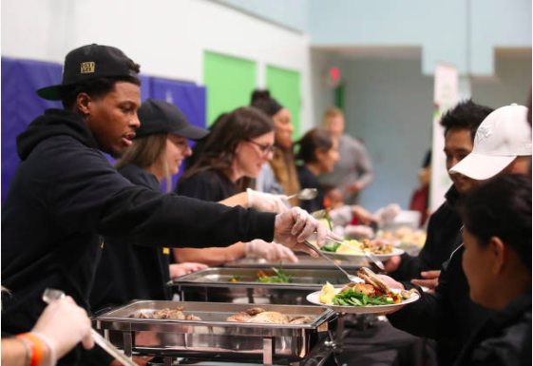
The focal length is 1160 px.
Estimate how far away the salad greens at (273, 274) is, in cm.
329.1
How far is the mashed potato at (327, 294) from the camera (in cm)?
272.7
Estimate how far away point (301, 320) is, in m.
2.72
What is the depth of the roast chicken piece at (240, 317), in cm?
271.9
